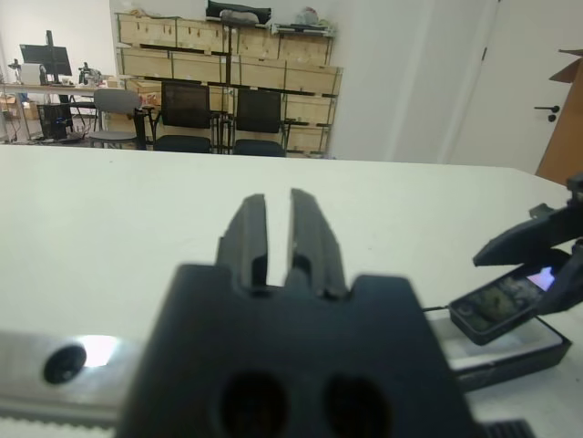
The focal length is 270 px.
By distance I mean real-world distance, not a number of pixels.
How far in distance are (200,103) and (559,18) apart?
2.72 metres

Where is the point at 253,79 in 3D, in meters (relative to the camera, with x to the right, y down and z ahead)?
(-0.187, -1.218, 2.336)

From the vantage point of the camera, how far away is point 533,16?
1953 millimetres

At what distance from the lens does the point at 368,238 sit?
31.9 cm

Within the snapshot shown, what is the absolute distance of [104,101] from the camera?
6.278 ft

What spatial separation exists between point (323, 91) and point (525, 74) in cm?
158.1

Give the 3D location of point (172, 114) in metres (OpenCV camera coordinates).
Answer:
(-0.818, -0.842, 2.144)

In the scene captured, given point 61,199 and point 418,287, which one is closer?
point 418,287

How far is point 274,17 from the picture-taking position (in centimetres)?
242.9

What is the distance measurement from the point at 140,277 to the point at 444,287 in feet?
0.88

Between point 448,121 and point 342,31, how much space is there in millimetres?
1345

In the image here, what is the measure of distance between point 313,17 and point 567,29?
6.255ft

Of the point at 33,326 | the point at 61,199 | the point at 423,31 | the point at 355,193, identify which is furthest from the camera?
the point at 423,31

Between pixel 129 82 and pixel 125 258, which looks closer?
pixel 125 258

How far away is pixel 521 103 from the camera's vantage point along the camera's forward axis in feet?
6.86

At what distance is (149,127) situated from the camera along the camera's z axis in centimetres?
211.6

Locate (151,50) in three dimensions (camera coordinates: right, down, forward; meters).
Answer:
(-1.034, -1.418, 2.239)

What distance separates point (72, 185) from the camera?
15.48 inches

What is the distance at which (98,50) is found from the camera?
9.342 ft

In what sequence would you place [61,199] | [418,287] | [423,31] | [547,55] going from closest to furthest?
[418,287] < [61,199] < [547,55] < [423,31]

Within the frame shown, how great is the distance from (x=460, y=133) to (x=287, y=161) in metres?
2.81

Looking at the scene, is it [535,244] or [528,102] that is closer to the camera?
[535,244]

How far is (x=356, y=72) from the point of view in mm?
2477
